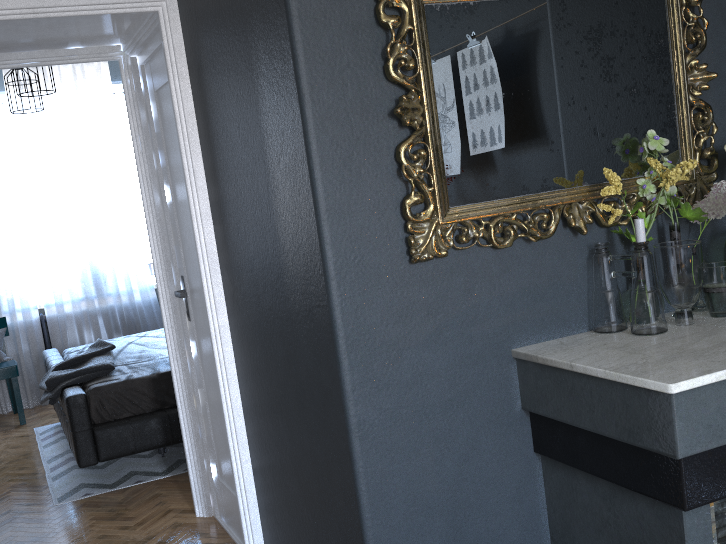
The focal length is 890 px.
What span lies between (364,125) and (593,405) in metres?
0.89

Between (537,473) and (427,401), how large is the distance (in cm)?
42

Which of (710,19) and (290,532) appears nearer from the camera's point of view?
(710,19)

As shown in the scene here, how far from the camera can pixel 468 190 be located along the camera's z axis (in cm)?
234

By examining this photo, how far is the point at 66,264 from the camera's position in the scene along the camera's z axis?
7.35m

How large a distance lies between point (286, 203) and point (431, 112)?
46cm

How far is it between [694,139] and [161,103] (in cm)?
221

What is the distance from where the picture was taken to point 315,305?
234 centimetres

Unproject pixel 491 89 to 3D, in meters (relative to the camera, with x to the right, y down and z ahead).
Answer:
(0.34, -0.48, 2.36)

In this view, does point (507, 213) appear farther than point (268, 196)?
No

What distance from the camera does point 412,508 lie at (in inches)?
92.2

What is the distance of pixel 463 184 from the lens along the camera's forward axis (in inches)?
92.0

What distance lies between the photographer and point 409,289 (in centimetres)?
231

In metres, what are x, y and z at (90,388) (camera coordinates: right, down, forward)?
(-1.53, 0.65, 4.93)

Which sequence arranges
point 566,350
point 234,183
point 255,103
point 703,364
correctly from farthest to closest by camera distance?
1. point 234,183
2. point 255,103
3. point 566,350
4. point 703,364

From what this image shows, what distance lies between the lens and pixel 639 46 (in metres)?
2.54

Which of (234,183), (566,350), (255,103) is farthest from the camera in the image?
(234,183)

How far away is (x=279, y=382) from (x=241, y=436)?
612 millimetres

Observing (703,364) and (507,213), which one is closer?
(703,364)

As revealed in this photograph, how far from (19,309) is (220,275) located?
184 inches

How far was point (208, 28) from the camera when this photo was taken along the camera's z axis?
2825 mm

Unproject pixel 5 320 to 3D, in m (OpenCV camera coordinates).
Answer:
(-2.88, 0.39, 7.11)

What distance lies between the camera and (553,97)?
2.44 meters
